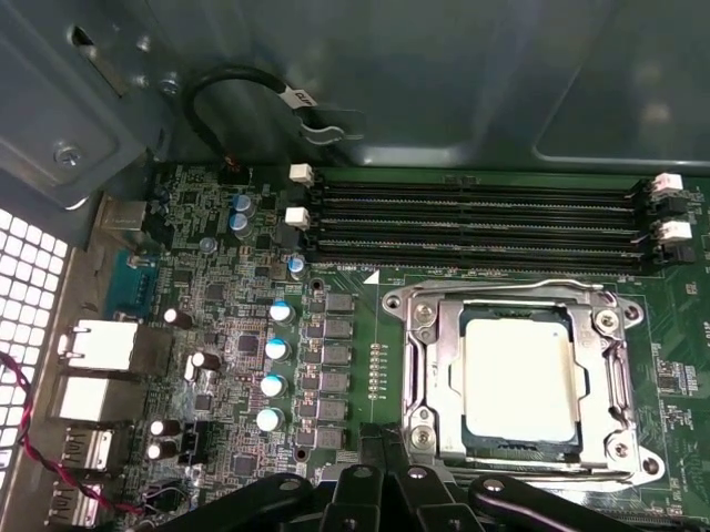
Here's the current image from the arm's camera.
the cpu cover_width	4.0 centimetres
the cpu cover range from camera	16.0 centimetres
